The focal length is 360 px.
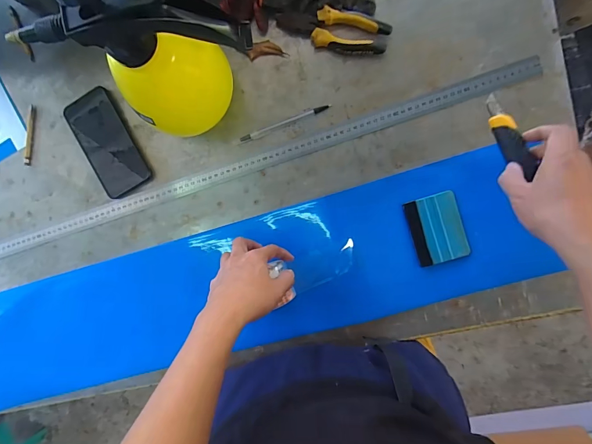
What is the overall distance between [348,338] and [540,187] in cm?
31.5

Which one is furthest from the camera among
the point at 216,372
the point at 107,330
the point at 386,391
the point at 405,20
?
the point at 107,330

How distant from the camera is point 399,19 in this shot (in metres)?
0.529

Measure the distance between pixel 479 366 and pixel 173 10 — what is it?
1.436 meters

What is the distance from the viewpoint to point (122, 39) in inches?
12.64

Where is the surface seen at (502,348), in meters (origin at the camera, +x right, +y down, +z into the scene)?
(0.701, 0.435, 1.327)

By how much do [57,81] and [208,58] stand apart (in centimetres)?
31.2

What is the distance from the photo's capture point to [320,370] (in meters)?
0.471

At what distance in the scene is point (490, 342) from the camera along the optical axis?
52.09 inches

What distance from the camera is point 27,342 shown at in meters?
0.597

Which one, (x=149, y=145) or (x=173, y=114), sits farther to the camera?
(x=149, y=145)

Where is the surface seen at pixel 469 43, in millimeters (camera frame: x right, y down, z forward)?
(238, -249, 533)

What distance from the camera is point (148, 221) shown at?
55.7cm

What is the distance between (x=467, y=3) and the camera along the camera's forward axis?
527 millimetres

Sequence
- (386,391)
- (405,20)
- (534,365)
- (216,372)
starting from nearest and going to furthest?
(216,372), (386,391), (405,20), (534,365)

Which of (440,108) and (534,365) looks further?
(534,365)

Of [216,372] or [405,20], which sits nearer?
[216,372]

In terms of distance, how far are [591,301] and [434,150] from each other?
0.256 meters

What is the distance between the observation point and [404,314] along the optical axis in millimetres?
569

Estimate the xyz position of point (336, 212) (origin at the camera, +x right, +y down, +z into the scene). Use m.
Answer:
(0.060, -0.015, 0.561)

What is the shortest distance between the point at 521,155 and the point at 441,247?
0.513 feet

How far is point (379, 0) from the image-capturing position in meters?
0.528

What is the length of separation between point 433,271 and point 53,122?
638 millimetres
